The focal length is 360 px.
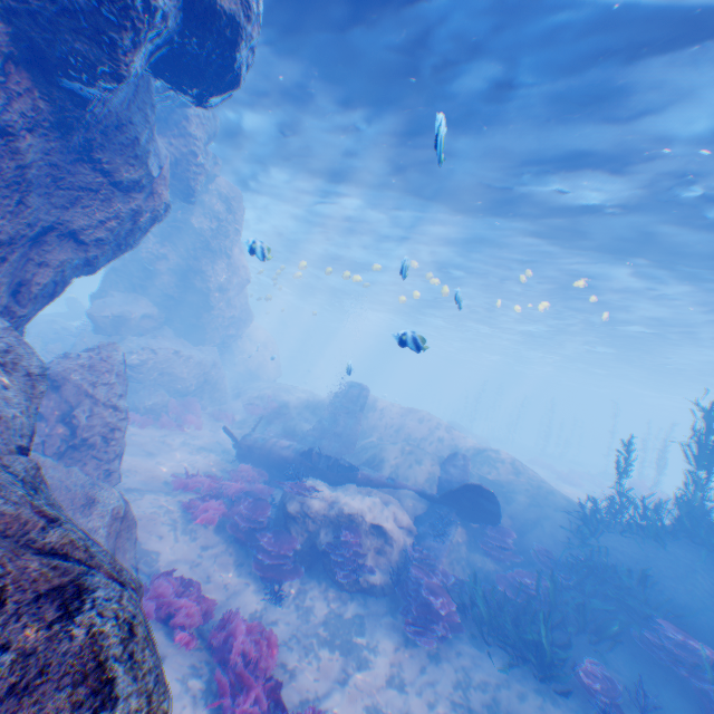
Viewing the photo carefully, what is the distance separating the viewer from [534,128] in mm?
10469

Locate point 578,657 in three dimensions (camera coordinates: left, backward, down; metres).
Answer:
(-5.19, -8.36, 7.04)

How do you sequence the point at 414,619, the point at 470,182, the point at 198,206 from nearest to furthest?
1. the point at 414,619
2. the point at 470,182
3. the point at 198,206

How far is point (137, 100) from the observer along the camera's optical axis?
7059mm

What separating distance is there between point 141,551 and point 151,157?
9.17 m

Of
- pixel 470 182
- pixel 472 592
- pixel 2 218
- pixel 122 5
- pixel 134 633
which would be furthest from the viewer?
pixel 470 182

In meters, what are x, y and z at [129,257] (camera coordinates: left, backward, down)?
(12.35, -19.42, -5.43)

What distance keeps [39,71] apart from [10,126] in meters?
0.92

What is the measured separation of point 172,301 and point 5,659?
70.7 ft

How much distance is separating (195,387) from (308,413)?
6730 millimetres

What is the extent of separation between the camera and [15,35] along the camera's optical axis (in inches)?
190

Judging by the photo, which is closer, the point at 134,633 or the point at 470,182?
the point at 134,633

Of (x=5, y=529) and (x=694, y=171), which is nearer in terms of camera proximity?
(x=5, y=529)

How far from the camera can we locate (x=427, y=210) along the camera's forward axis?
55.4 feet

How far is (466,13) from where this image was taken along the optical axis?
7.84 metres

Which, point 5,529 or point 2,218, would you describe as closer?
point 5,529

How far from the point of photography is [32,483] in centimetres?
338

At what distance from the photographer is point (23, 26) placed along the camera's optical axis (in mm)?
4766

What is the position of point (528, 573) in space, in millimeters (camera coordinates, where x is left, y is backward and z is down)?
(-4861, -10133, 6159)

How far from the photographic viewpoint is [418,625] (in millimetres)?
8328

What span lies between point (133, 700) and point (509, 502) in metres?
14.0

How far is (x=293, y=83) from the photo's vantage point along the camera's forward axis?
36.6 feet

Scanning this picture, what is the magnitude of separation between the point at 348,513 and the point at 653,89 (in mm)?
13220
